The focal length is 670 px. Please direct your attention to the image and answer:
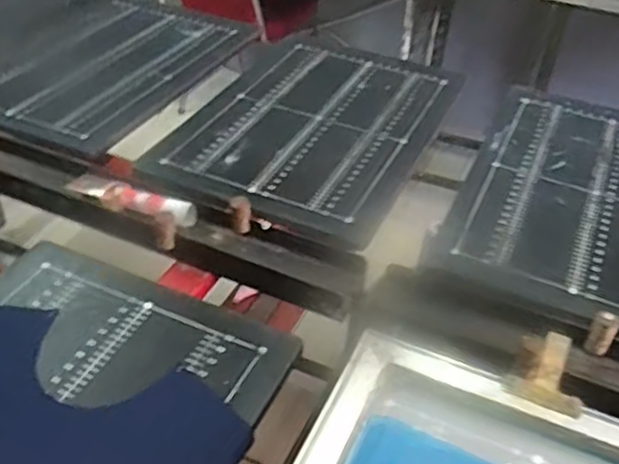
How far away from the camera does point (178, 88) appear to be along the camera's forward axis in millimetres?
1249

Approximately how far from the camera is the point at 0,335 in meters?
0.757

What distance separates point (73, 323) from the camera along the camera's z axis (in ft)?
2.572

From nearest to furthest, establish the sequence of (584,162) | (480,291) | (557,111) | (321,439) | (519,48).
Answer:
(321,439)
(480,291)
(584,162)
(557,111)
(519,48)

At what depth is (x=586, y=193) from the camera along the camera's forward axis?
1.020 meters

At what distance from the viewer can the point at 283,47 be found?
1.361 meters

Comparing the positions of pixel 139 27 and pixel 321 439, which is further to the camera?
pixel 139 27

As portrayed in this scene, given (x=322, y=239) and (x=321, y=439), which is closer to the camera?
(x=321, y=439)

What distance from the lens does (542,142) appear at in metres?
1.130

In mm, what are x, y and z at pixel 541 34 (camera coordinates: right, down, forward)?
(772, -656, 2257)

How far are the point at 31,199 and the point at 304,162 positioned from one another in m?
0.415

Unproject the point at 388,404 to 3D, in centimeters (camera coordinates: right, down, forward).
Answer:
(8.5, 18.7, 71.8)

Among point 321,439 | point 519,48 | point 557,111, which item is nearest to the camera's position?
point 321,439

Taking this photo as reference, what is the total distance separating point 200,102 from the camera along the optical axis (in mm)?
1202

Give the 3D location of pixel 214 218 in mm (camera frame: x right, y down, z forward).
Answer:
(-133, -19, 932)

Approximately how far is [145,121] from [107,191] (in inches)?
9.80

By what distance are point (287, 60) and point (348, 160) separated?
341 millimetres

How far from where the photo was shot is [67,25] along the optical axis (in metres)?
1.382

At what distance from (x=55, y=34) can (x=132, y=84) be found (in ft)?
0.803

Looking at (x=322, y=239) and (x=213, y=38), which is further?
(x=213, y=38)

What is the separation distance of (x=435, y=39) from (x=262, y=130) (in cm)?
136.2

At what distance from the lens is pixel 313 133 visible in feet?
3.688

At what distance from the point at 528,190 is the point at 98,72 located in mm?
803
